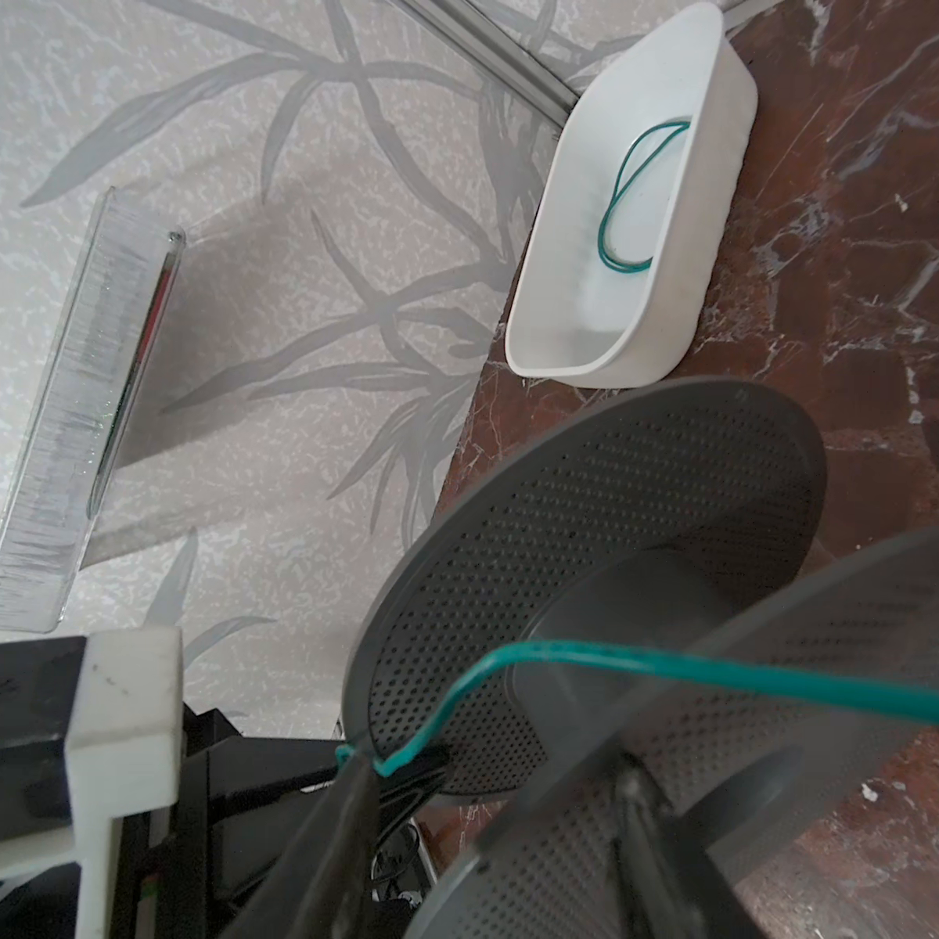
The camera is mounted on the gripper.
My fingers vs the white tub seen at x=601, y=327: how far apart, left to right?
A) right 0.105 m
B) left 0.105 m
A

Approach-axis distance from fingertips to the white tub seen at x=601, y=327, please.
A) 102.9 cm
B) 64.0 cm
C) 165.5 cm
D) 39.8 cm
D

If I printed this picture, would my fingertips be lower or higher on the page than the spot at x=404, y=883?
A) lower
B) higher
B

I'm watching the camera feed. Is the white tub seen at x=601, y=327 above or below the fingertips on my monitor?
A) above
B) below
A

